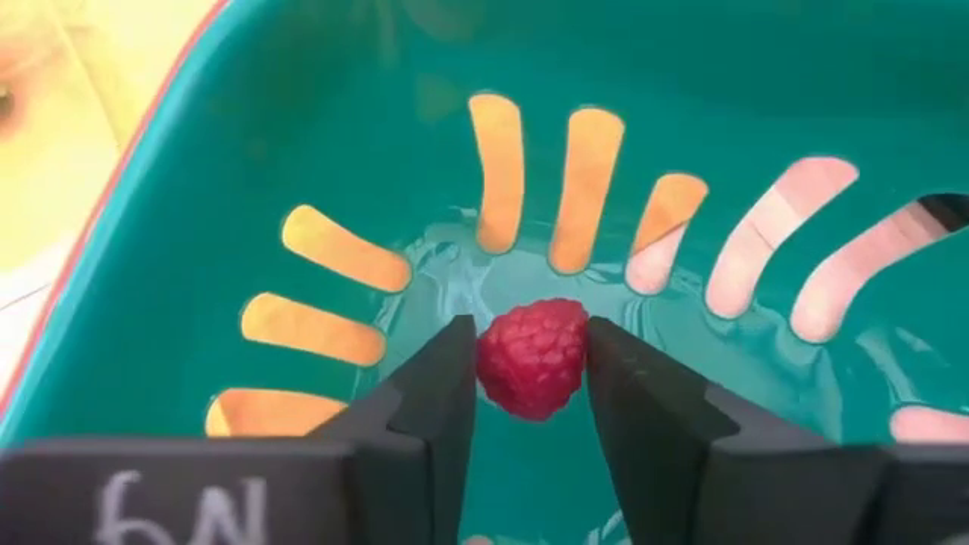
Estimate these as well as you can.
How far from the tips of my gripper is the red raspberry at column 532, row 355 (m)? The fingertips are 0.008 metres from the red raspberry at column 532, row 355.
